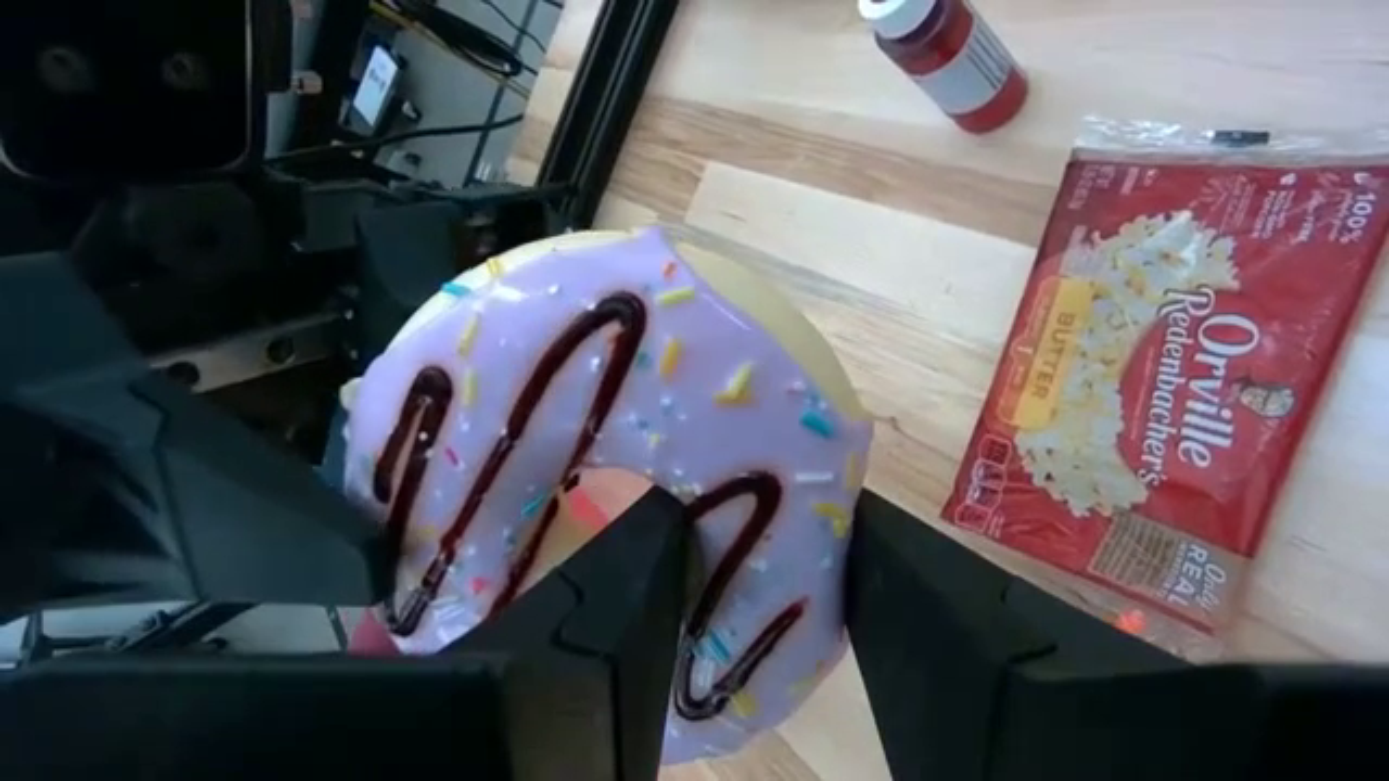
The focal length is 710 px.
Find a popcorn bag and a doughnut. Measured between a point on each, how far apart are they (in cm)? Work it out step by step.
Popcorn bag: pixel (1212, 239), depth ≈ 24.9 cm
Doughnut: pixel (610, 350), depth ≈ 9.4 cm
Difference in the image plane ≈ 20.1 cm
Depth difference = 24.9 - 9.4 = 15.5 cm
Straight-line distance = √(difference in the image plane² + depth difference²) = √(20.1² + 15.5²) = 25.4 cm
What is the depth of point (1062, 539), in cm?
26.7
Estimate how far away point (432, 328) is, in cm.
9.8
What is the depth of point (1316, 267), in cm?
22.6
